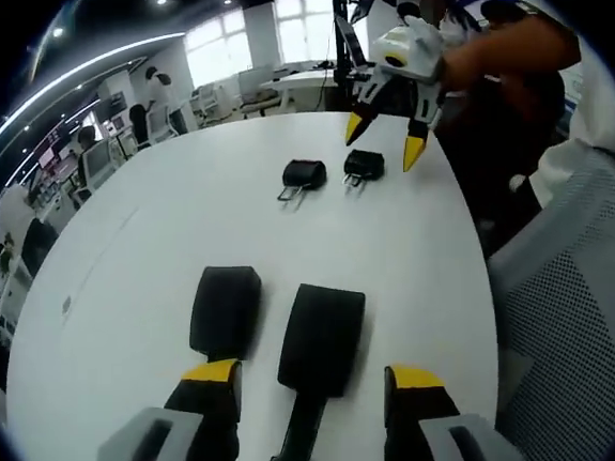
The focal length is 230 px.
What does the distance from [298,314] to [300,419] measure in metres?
0.076

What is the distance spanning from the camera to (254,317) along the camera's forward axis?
0.575 feet

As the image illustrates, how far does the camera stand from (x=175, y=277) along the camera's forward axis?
221 mm

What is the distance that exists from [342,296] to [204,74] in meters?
4.658

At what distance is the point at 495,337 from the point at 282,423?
0.627 feet

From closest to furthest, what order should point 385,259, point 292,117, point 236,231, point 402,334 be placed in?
point 402,334 → point 385,259 → point 236,231 → point 292,117

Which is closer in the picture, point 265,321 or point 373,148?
point 265,321

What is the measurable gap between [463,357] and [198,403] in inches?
7.26

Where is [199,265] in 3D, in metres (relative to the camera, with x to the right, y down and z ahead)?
(-0.119, 0.036, 0.229)

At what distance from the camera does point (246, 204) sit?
296 mm

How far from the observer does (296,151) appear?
400mm

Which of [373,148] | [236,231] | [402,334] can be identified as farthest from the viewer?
[373,148]

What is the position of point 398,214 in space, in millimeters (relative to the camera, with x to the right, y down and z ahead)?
(106, -21, 251)

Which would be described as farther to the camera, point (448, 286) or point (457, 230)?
point (457, 230)

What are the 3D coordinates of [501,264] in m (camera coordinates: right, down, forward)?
(0.193, 0.027, 0.164)

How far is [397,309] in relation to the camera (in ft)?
0.558

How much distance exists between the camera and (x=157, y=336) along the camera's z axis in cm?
17.1

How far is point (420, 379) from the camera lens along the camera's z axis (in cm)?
7.4

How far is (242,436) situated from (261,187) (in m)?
0.300

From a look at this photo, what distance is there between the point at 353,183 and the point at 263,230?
0.454 feet

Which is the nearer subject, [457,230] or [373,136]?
[457,230]

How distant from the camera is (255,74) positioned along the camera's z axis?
7.745ft

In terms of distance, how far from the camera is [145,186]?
423mm
